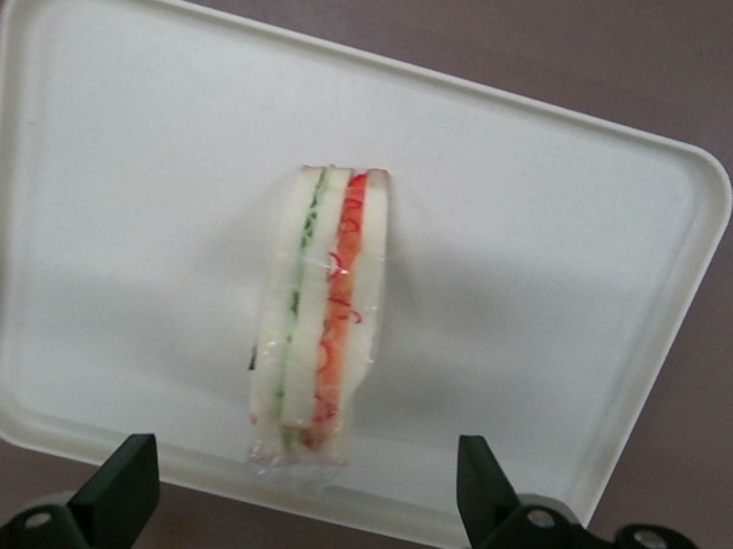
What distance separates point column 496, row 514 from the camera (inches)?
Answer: 4.5 in.
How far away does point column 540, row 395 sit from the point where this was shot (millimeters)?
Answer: Looks like 303 mm.
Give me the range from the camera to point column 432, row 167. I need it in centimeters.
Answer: Looks like 27.1 cm.
